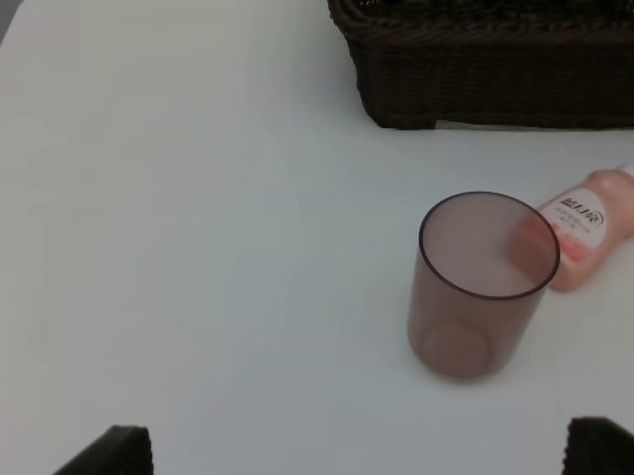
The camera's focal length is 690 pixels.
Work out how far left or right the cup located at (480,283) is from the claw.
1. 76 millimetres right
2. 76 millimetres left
1
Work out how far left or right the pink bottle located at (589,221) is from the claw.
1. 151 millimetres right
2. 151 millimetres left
1
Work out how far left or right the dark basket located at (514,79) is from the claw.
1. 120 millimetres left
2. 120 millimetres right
2
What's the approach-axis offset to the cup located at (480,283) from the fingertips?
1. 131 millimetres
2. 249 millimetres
2
